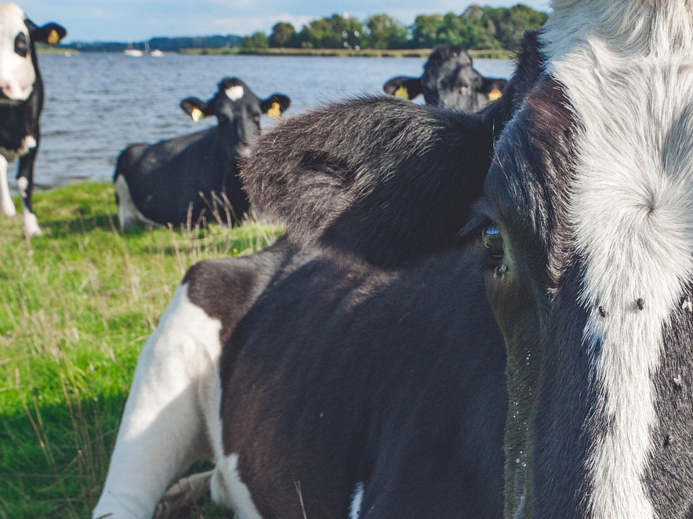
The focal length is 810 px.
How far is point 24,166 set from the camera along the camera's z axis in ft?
42.2

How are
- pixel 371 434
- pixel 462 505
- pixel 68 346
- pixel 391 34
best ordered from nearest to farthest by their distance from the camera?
pixel 462 505, pixel 371 434, pixel 68 346, pixel 391 34

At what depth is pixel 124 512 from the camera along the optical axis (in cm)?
366

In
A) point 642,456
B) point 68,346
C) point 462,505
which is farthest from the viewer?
point 68,346

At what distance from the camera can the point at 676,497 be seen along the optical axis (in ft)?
4.71

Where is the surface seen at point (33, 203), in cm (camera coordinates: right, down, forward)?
(-494, -83, 1433)

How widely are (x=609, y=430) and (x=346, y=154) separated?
131 centimetres

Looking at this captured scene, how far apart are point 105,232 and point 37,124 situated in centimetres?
257

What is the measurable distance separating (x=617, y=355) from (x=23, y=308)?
6.41 metres

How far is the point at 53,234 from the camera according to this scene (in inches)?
477

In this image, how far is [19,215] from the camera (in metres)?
13.7

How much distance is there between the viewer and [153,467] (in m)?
3.85

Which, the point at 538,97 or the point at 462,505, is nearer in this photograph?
the point at 538,97

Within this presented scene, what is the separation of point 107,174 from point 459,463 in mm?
17773

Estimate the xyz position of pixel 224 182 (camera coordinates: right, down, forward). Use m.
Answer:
(-1.64, -1.05, 12.06)

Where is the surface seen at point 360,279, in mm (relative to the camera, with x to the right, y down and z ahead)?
(78, 98, 3784)

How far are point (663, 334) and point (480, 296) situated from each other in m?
1.37

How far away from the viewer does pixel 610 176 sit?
1706 millimetres

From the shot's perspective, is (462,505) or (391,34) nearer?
(462,505)

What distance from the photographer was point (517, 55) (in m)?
2.45

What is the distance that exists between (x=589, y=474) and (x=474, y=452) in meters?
0.96

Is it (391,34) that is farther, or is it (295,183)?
(391,34)

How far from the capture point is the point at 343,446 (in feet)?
10.5
